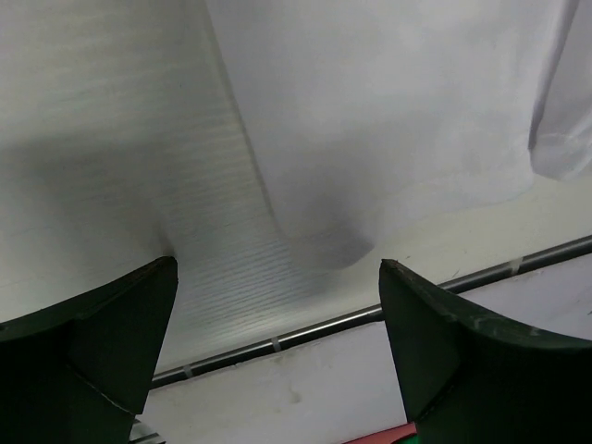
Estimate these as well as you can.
How much farther the spot at pixel [272, 230] is than the spot at pixel [265, 59] from the camera: 46 millimeters.
In this photo, of the spot at pixel [22, 176] and the spot at pixel [254, 257], the more distant one is the spot at pixel [254, 257].
The z-distance from the camera to the spot at pixel [143, 329] is 118 millimeters.
Depth-wise, of the spot at pixel [339, 382] and the spot at pixel [31, 383], the nearer is the spot at pixel [31, 383].
The distance from the spot at pixel [272, 230] to the spot at pixel [265, 59] is 70 millimeters.
